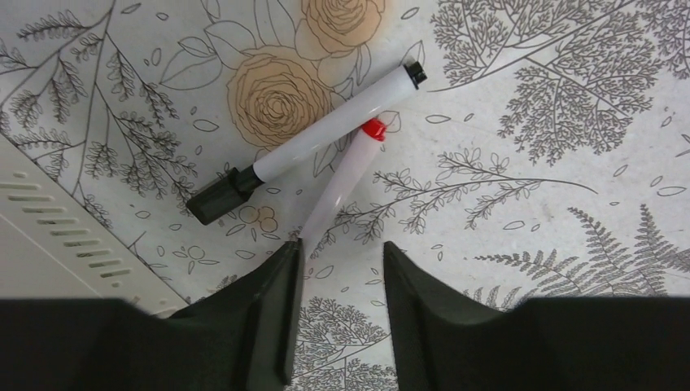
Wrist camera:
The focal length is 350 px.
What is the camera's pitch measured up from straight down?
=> 28°
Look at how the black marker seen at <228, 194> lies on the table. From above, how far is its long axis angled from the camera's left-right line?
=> 32°
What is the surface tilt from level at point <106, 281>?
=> 88°
